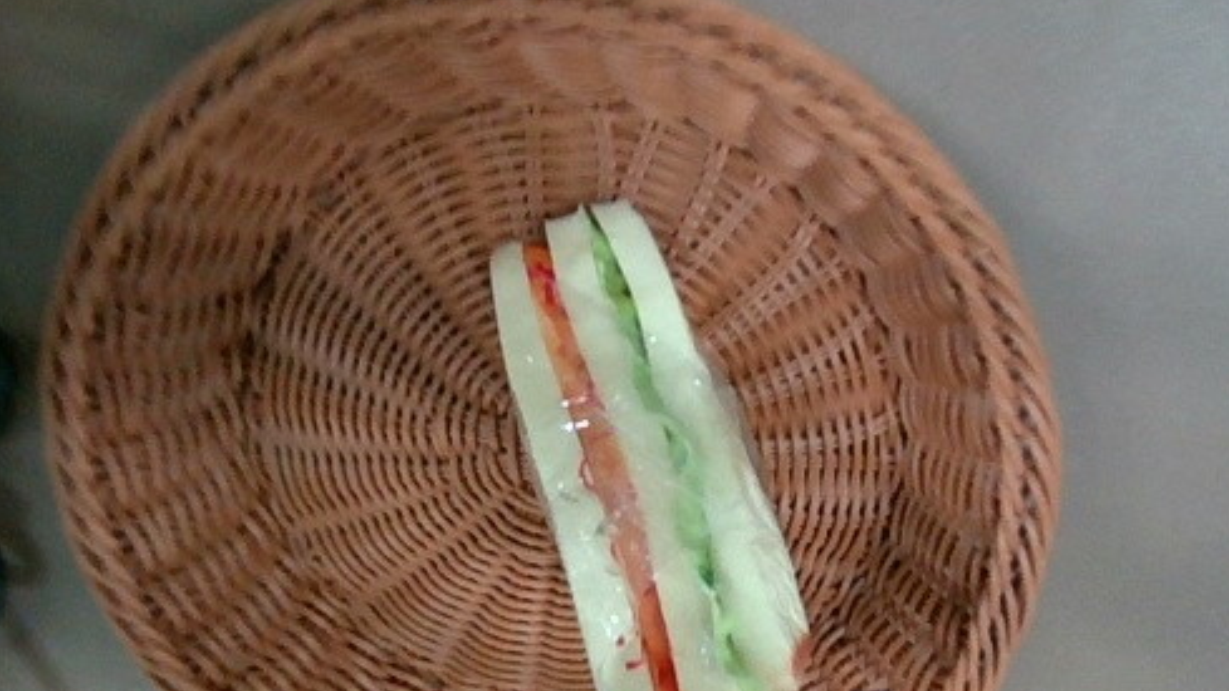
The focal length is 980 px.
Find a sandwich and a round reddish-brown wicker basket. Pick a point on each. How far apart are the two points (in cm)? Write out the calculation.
Sandwich: pixel (644, 501), depth ≈ 23.0 cm
Round reddish-brown wicker basket: pixel (275, 481), depth ≈ 32.9 cm
Gap in the image plane ≈ 13.2 cm
Depth gap = 32.9 - 23.0 = 9.9 cm
Distance = sqrt(gap in the image plane^2 + depth gap^2) = sqrt(13.2^2 + 9.9^2) = 16.5 cm
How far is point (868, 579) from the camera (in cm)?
32.5
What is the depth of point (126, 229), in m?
0.264
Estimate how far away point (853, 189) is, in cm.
26.0
